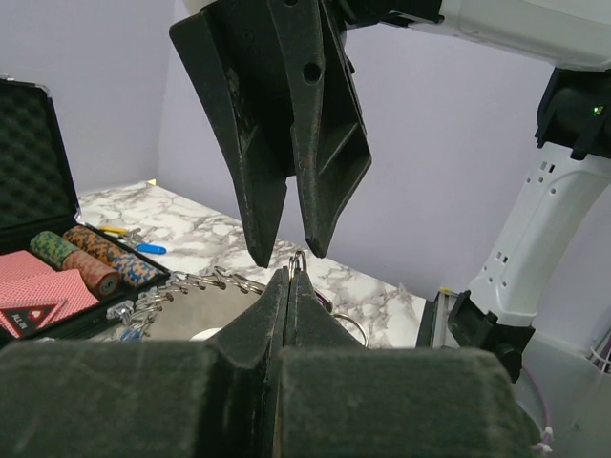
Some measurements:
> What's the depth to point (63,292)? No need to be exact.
Roughly 17 inches from the viewpoint.
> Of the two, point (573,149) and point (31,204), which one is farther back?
Point (31,204) lies farther out.
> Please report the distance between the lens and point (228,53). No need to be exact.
Maybe 7 inches.
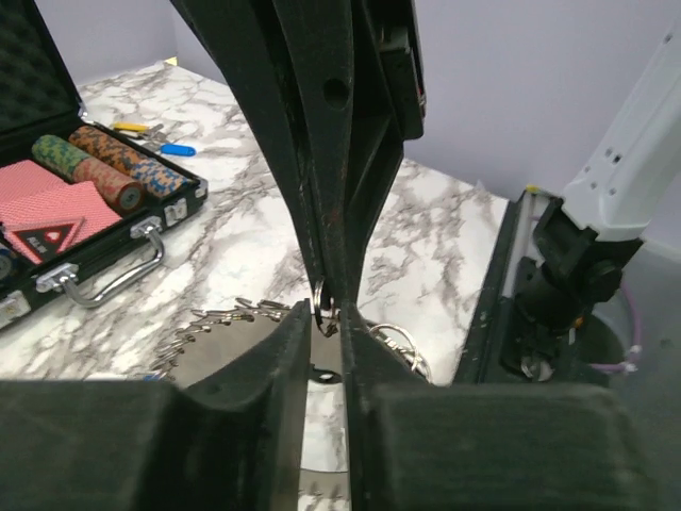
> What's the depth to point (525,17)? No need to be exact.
Roughly 23 inches from the viewpoint.
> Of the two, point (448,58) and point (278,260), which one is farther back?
Point (448,58) lies farther out.
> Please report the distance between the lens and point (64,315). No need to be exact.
Maybe 15 inches.
